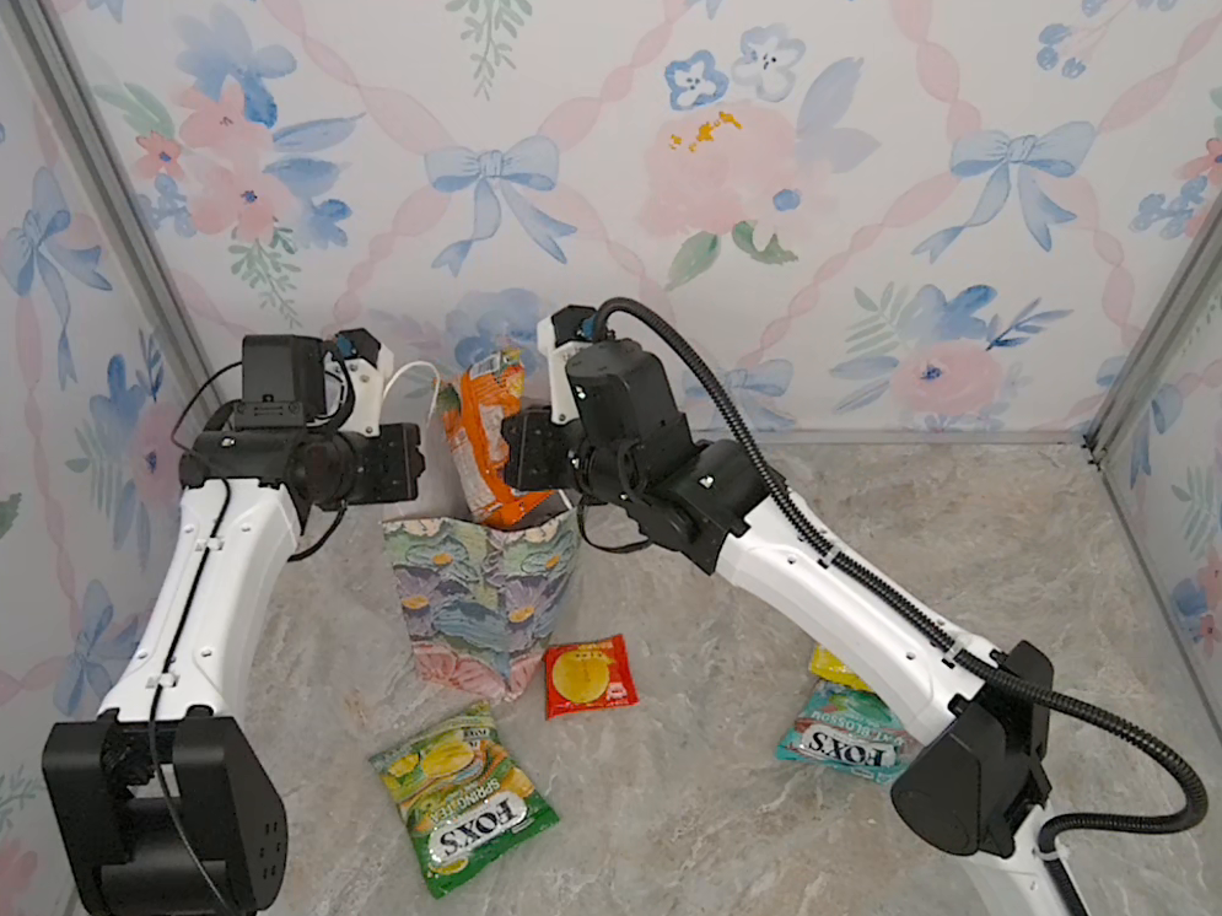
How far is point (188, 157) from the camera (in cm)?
96.6
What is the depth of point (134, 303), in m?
1.06
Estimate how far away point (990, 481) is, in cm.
119.7
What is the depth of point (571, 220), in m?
1.03
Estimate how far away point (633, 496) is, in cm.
63.7
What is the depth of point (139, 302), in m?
1.06
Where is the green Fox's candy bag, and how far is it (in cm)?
(468, 804), 88.2 cm
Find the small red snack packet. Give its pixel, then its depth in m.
(585, 678), 0.989 m
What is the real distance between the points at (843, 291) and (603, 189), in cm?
31.3
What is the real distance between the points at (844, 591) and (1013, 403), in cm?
79.5
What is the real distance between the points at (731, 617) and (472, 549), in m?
0.36
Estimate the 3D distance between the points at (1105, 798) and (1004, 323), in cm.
56.9
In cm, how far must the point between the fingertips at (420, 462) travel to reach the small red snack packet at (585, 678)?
29.5
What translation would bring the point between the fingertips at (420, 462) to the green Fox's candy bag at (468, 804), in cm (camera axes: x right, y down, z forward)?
4.4, 32.9, 0.9
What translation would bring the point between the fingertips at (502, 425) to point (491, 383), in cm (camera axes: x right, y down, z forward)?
-1.0, -3.8, 0.3
